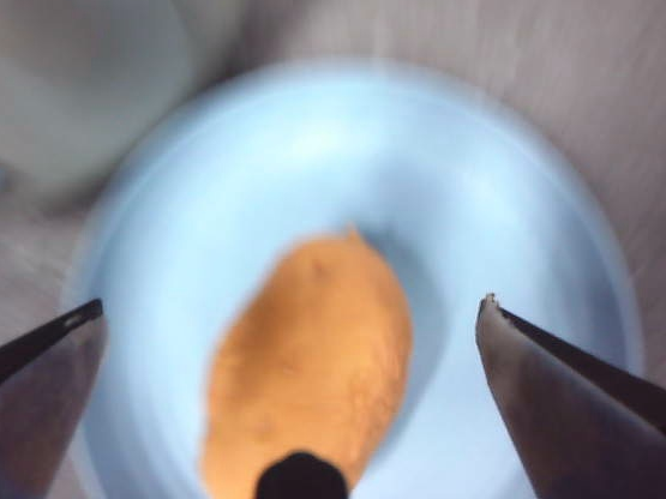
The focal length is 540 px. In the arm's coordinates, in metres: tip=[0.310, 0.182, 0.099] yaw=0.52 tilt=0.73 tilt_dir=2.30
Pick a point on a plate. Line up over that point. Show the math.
Plate: pixel (292, 154)
Spot straight below the gripper: (307, 326)
Offset right in the picture ~ -0.012 m
Offset up in the picture ~ 0.077 m
Picture right, in the arm's axes = (cos(yaw), sin(yaw)) = (cos(0.52), sin(0.52)) = (0.868, 0.497)
Picture up, in the arm's axes = (-sin(yaw), cos(yaw)) = (-0.497, 0.868)
Move = offset right * picture right + offset up * picture up = -0.012 * (0.868, 0.497) + 0.077 * (-0.497, 0.868) = (-0.049, 0.061) m
Target = tip + move = (0.310, 0.182) + (-0.049, 0.061) = (0.261, 0.243) m
Distance to move = sqrt((-0.049)**2 + 0.061**2) = 0.078 m
Lined up to begin with (within 0.02 m)? 0.078 >= 0.02, so no
